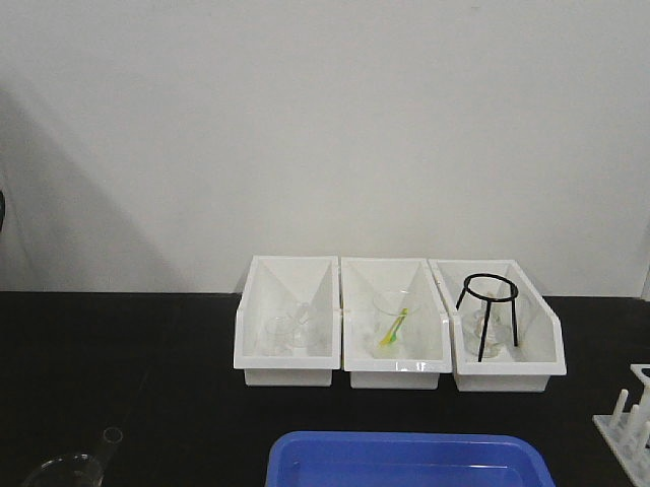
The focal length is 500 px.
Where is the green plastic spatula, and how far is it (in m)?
(392, 335), 0.822 m
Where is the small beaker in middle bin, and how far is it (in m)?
(387, 304), 0.903 m
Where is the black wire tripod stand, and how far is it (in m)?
(464, 290), 0.888 m
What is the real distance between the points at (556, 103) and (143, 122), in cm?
70.9
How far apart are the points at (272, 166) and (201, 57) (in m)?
0.214
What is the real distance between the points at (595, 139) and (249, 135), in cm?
60.5
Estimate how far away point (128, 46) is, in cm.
81.9
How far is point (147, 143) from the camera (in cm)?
88.3
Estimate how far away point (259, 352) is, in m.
0.833
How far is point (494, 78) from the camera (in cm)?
83.3
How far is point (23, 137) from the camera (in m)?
0.876
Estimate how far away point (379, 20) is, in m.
0.798
